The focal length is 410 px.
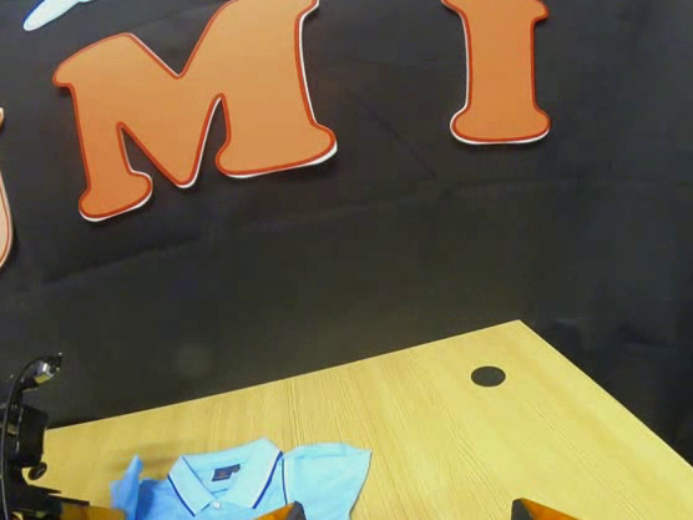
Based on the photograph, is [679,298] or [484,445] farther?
[679,298]

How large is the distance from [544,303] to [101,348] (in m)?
0.742

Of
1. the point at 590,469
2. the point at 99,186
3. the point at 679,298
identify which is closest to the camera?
the point at 590,469

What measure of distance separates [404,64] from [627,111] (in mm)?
366

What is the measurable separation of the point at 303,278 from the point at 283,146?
20.5 cm

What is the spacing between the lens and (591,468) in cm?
30.8

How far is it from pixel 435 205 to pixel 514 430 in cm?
34.9

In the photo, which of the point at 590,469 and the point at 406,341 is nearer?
the point at 590,469

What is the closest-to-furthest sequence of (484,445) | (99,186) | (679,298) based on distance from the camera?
(484,445) → (99,186) → (679,298)

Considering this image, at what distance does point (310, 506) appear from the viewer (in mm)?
344

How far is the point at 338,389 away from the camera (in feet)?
1.836

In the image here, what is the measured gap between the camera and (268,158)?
482 millimetres

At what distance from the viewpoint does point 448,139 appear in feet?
1.640

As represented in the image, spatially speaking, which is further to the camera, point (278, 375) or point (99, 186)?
point (278, 375)

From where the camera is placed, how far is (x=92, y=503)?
0.378m

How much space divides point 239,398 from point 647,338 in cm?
71.4

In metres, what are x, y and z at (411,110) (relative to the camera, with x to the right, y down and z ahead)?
(0.076, -0.223, 0.480)

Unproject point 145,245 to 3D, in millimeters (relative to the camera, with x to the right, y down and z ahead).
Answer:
(-273, -36, 497)

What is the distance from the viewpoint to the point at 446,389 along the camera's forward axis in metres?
0.509

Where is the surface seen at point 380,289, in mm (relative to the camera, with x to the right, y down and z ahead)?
(50, 49, 577)

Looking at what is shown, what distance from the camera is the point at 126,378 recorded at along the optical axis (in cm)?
56.3

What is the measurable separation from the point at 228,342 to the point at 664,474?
610 millimetres

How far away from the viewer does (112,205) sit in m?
0.468
